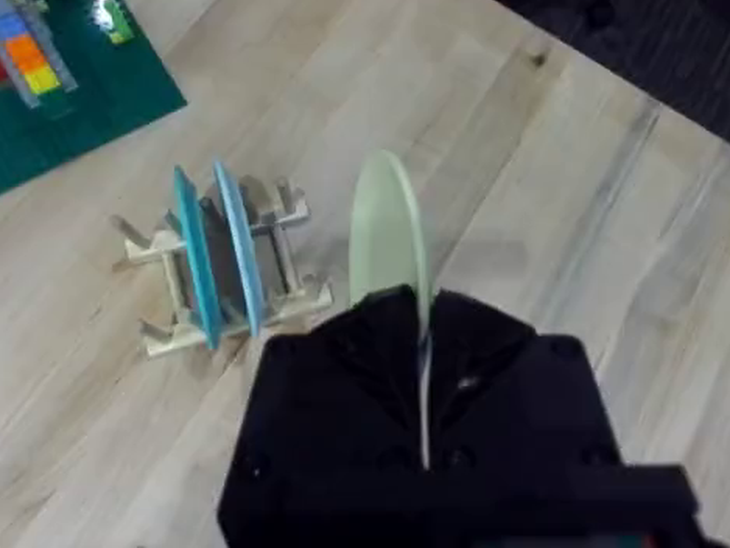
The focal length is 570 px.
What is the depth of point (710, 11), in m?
1.679
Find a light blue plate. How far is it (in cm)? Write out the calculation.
Location: (249, 274)
Opposite edges: (226, 172), (261, 326)
Apparent span = sqrt((261 - 226)^2 + (326 - 172)^2) = 158 px
Real span ≈ 8.8 cm
Distance from the camera = focal length * real span / apparent span = 570 * 8.8 / 158 = 31.7 cm
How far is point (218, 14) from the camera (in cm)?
46.5
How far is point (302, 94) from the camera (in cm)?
45.7
